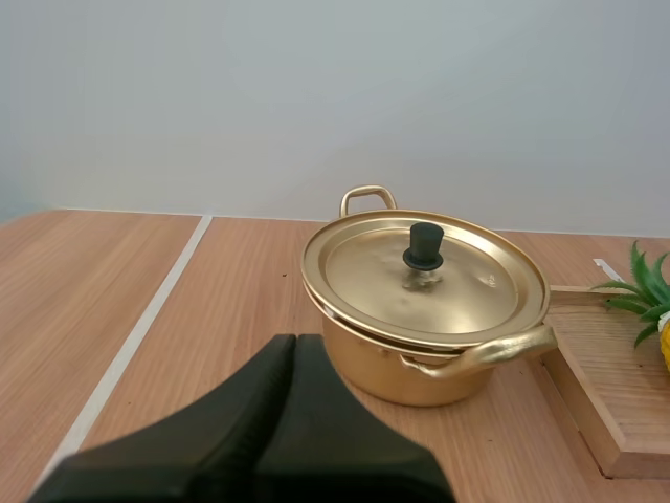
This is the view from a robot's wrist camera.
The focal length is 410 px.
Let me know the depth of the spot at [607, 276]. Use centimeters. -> 42.6
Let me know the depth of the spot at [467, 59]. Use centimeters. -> 40.4
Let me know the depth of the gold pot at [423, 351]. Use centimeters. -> 22.1
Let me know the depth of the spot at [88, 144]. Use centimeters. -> 45.3
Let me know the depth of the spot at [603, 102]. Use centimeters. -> 42.5
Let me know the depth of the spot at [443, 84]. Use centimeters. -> 41.7
